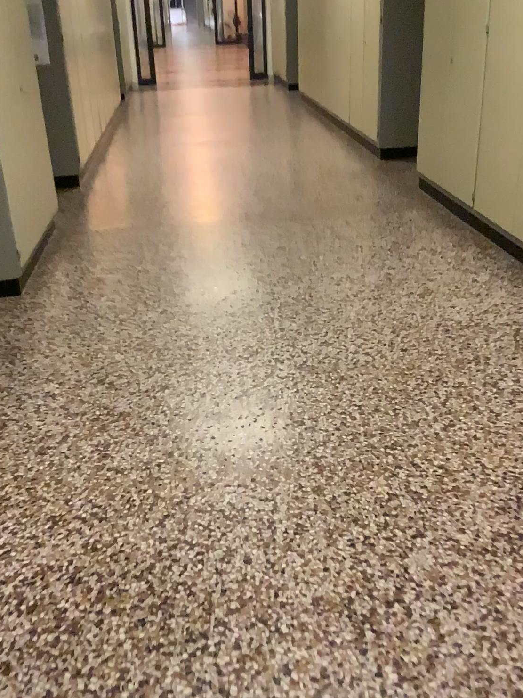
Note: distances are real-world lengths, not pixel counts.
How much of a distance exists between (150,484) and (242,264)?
2130 millimetres

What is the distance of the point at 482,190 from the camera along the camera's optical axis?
4.38 metres

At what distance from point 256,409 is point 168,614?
3.37 feet

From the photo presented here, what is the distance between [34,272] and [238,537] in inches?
105

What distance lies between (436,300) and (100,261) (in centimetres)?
197

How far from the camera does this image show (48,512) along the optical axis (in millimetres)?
2230

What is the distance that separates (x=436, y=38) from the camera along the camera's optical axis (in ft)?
16.3

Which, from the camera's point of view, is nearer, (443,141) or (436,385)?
(436,385)

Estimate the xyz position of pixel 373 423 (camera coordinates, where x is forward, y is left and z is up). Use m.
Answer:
(2.63, -0.39, -0.26)

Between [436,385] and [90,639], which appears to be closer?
[90,639]

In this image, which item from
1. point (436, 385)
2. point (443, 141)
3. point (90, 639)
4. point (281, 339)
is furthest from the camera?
point (443, 141)

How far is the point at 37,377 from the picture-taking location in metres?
3.03

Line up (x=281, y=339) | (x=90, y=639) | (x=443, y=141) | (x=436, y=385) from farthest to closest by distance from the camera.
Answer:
1. (x=443, y=141)
2. (x=281, y=339)
3. (x=436, y=385)
4. (x=90, y=639)

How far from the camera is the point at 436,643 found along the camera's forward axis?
1736 mm

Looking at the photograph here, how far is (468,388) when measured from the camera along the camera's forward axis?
9.25 ft

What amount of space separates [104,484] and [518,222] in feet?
8.72

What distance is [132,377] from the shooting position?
9.87 feet

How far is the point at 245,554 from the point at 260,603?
0.19 metres

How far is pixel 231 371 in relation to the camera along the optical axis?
3.04 m

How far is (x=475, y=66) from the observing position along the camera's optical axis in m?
4.35

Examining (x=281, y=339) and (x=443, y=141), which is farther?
(x=443, y=141)

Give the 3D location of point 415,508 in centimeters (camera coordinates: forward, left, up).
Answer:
(219, -45, -46)

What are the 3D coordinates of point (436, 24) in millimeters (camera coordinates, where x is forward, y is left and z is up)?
(4957, -1151, 2133)
